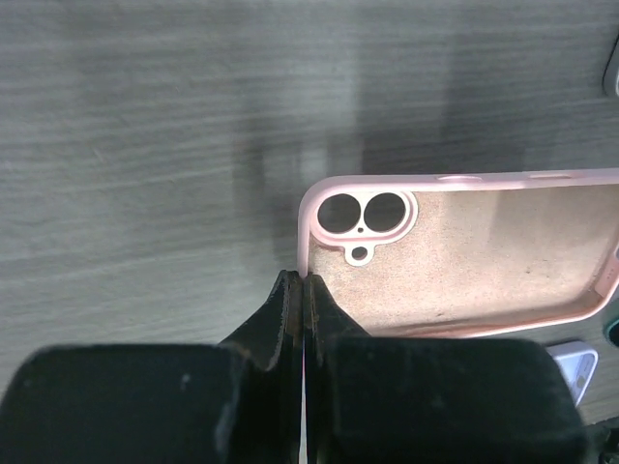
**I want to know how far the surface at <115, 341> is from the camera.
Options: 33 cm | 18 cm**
18 cm

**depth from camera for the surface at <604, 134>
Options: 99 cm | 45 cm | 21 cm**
21 cm

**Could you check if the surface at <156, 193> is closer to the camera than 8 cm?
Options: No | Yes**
No

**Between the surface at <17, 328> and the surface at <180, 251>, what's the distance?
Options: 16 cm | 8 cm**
8 cm

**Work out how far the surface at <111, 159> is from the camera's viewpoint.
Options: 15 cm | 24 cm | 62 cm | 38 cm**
15 cm

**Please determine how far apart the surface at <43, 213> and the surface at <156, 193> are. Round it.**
4 cm

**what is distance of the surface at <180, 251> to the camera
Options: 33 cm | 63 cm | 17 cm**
17 cm

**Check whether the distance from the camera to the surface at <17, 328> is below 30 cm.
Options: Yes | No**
Yes

